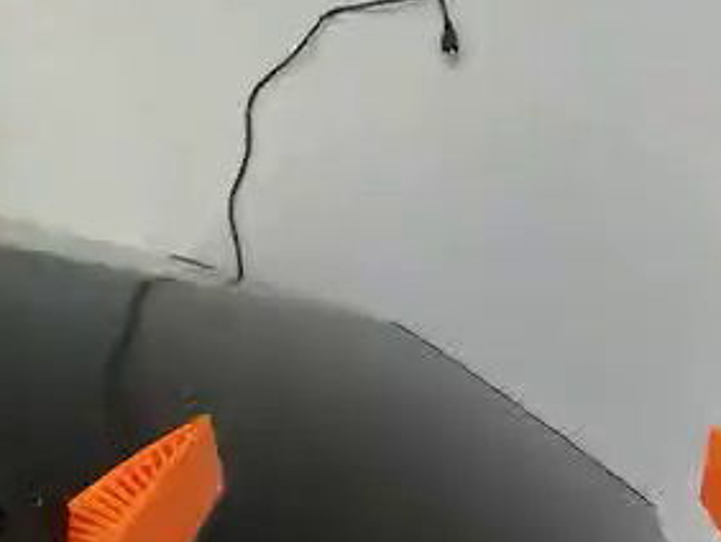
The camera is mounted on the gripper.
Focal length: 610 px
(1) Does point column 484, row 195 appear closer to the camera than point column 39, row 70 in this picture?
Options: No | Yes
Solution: Yes
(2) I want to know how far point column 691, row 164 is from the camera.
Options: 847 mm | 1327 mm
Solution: 847 mm
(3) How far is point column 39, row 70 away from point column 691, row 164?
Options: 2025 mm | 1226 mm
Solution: 1226 mm
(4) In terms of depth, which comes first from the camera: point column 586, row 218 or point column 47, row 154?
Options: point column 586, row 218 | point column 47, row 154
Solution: point column 586, row 218
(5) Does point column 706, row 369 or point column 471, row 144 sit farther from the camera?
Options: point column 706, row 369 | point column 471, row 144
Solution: point column 471, row 144
